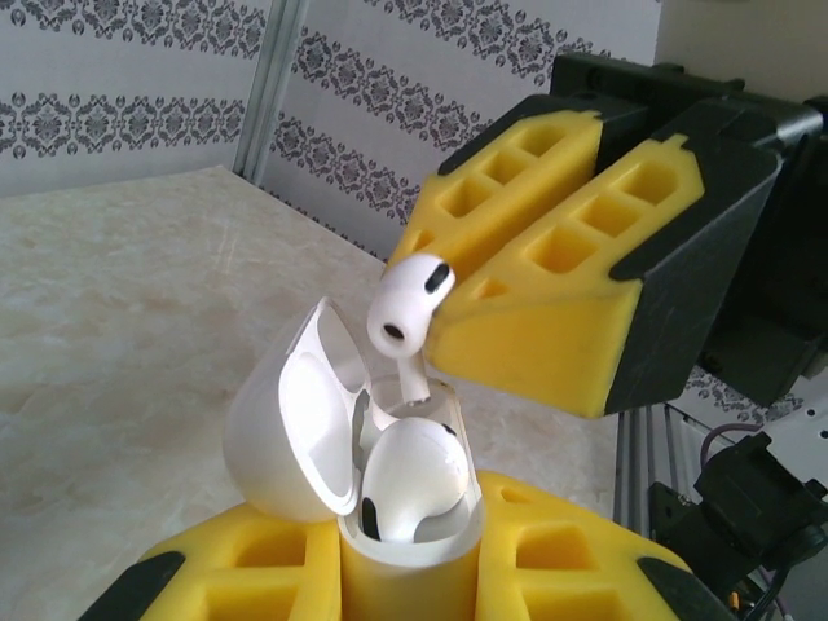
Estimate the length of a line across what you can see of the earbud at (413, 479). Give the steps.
Physical size: about 1.5 cm
Endpoints: (364, 477), (468, 483)
Size in pixels = sqrt((468 - 364)^2 + (483 - 477)^2) = 104 px
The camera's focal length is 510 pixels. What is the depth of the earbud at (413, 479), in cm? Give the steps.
Distance from the camera = focal length * physical size / size in pixels = 510 * 1.5 / 104 = 7.4 cm
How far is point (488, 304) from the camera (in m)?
0.094
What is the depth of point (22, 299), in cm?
43.0
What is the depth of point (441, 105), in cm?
72.9
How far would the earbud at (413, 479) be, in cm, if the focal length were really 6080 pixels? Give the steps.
Distance from the camera = focal length * physical size / size in pixels = 6080 * 1.5 / 104 = 87.7 cm
